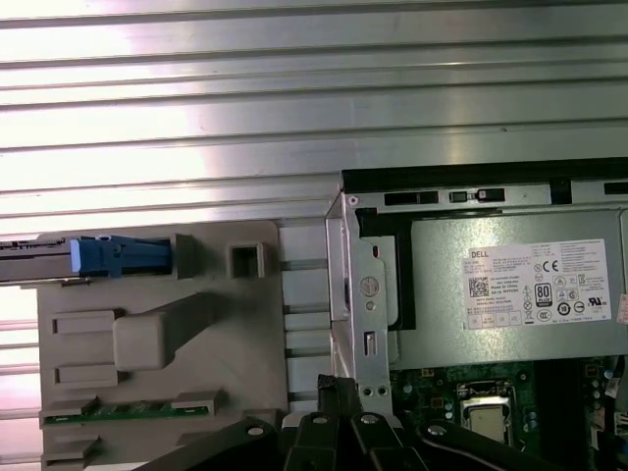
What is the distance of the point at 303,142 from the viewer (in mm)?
359

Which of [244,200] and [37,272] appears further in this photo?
[244,200]

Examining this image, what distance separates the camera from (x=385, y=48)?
36.3 cm

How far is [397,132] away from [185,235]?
0.213m

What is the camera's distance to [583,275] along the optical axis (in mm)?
201

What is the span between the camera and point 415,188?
190 mm

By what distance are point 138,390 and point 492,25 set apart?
470 mm

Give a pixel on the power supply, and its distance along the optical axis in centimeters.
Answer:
(510,285), 20.0 centimeters

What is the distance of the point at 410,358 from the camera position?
197 millimetres

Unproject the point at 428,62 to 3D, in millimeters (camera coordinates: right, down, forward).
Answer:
(107, -168, 364)

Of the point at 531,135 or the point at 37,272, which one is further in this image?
the point at 531,135

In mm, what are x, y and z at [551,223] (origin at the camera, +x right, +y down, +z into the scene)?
(124, -9, 201)

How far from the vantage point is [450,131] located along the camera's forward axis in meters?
0.362

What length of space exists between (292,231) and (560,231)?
21.5 centimetres

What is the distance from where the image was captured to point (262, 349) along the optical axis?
1.139 ft

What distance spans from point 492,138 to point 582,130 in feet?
0.289

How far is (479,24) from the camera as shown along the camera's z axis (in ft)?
1.200
